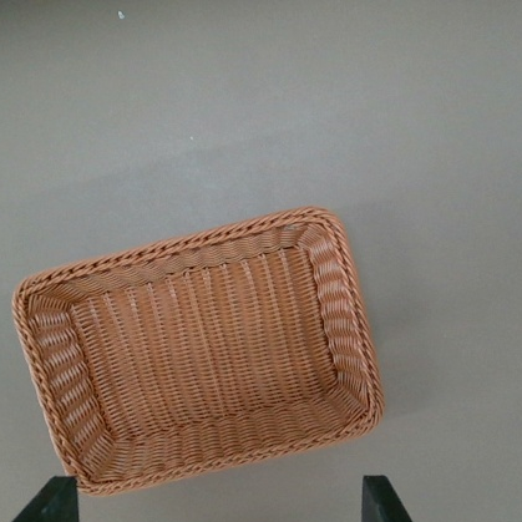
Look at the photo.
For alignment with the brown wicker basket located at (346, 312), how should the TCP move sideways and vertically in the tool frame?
right: 0.108 m; up: 0.025 m
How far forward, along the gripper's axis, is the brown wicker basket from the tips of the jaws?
0.337 m
